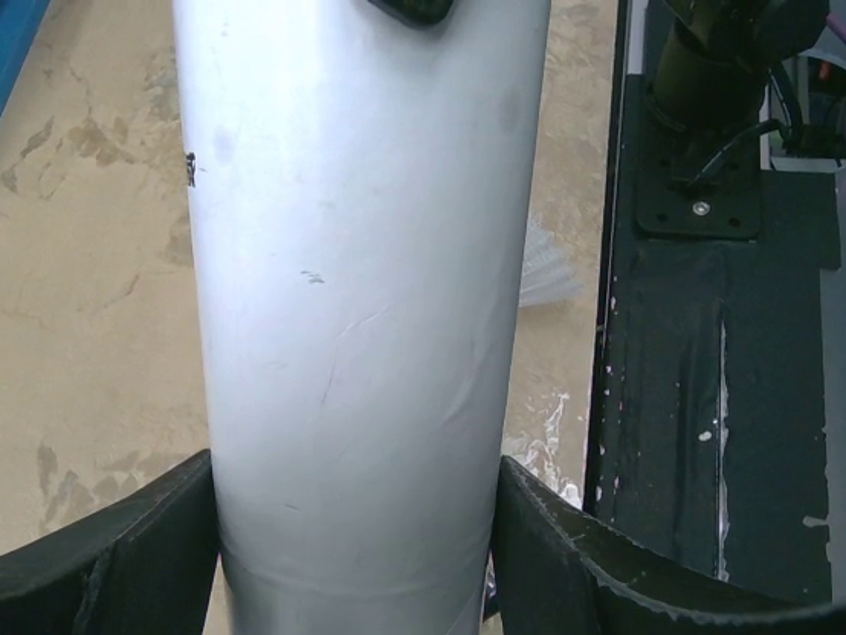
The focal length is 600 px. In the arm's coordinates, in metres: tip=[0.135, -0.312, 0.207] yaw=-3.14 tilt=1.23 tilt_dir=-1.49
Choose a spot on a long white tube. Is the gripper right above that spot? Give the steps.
Long white tube: pixel (361, 144)
Where the gripper would land: (357, 469)
Gap right in the image ≈ 0.018 m
Gap up in the image ≈ 0.028 m
Image right, in the arm's axes = (cos(yaw), sin(yaw)) = (cos(-3.14), sin(-3.14)) = (-1.000, -0.002)
Image up, in the arm's axes = (-sin(yaw), cos(yaw)) = (0.002, -1.000)
Move = gap right · image right + gap up · image up = 0.018 · (-1.000, -0.002) + 0.028 · (0.002, -1.000) = (-0.018, -0.028) m
New position = tip + move = (0.135, -0.312) + (-0.018, -0.028) = (0.117, -0.340) m
Length of the move = √((-0.018)² + (-0.028)²) = 0.033 m
Lined up (within 0.02 m)? 0.033 ≥ 0.02, so no
